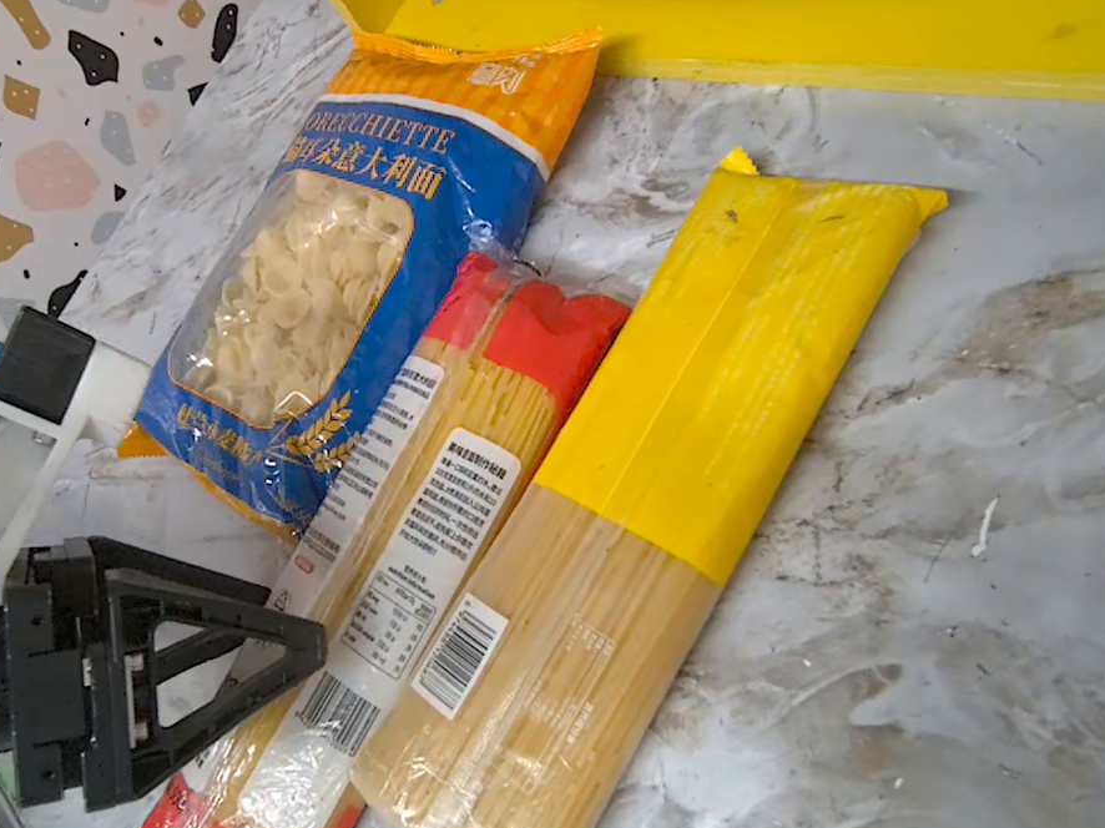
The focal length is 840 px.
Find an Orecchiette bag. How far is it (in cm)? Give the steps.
Location: (420, 157)
Edges: (222, 492), (490, 53)
Apparent size = √((490 − 222)² + (492 − 53)²) = 514 px
Real size ≈ 23.8 cm
Depth = focal length × real size / apparent size = 840 × 23.8 / 514 = 38.9 cm
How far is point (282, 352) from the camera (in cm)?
41.4
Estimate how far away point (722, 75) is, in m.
0.38
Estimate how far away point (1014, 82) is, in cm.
29.8
